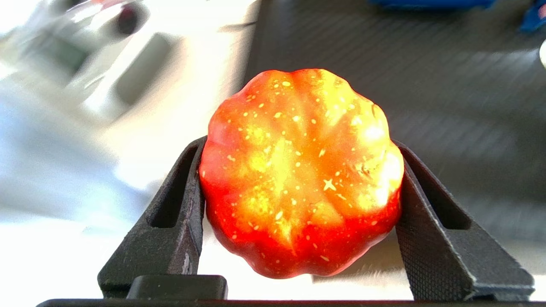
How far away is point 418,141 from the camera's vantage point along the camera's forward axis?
10.03 inches

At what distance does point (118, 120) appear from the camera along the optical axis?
329mm

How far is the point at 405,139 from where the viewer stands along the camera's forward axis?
258 mm

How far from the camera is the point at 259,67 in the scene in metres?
0.303

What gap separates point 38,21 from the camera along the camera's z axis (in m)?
0.349

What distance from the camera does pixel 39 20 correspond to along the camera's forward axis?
34.5 centimetres

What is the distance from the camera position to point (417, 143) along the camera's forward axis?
0.254 metres

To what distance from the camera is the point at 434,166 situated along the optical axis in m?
0.244

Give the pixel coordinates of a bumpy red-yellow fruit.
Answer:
[301, 175]
